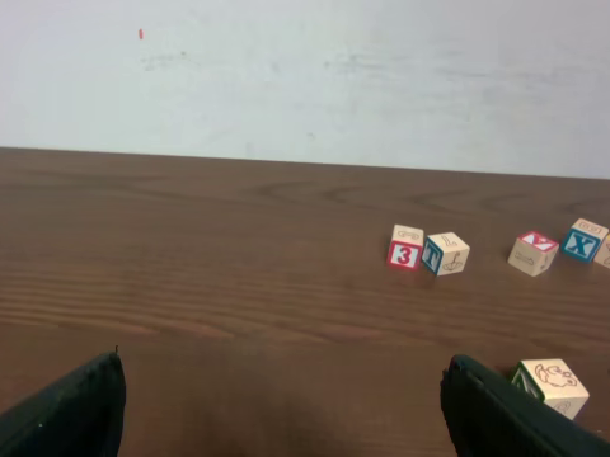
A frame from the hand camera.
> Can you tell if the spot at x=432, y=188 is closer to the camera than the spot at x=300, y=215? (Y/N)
N.
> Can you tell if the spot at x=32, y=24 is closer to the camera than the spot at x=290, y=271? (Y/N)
N.
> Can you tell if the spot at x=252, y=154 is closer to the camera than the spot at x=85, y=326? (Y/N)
N.
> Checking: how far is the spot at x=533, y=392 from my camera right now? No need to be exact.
27 centimeters.
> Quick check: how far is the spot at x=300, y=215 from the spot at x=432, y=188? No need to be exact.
20 centimeters.
